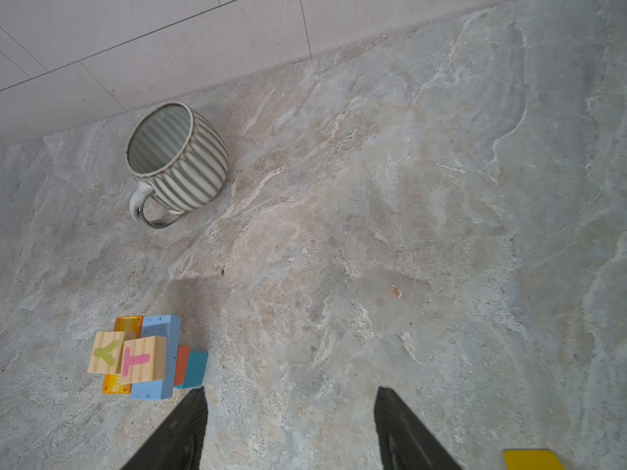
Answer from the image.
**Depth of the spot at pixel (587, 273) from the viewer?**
22.1 centimetres

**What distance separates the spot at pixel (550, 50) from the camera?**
30.2 centimetres

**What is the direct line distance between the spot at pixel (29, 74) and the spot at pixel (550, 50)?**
68.4 centimetres

